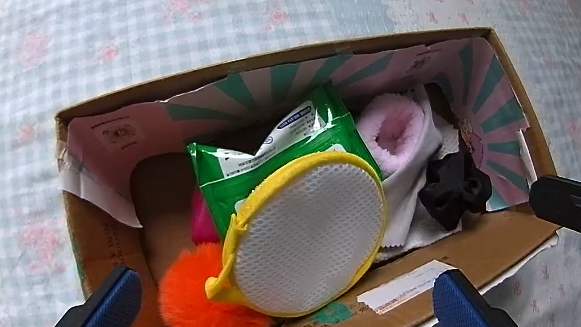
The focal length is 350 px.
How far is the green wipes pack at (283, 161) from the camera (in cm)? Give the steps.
True size ≈ 10.7 cm
Opposite edges: (202, 194), (358, 131)
Apparent size = √((358 − 202)² + (194 − 131)²) = 168 px
Depth = focal length × true size / apparent size = 350 × 10.7 / 168 = 22.3 cm
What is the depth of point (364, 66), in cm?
22.2
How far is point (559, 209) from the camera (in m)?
0.109
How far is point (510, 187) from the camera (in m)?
0.247
